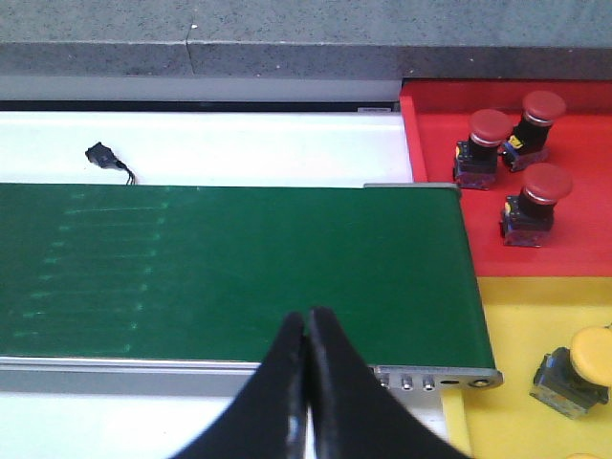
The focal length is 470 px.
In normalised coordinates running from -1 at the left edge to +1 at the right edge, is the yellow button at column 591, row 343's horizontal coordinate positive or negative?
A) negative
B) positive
B
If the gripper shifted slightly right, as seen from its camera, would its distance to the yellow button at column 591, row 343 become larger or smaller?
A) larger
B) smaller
B
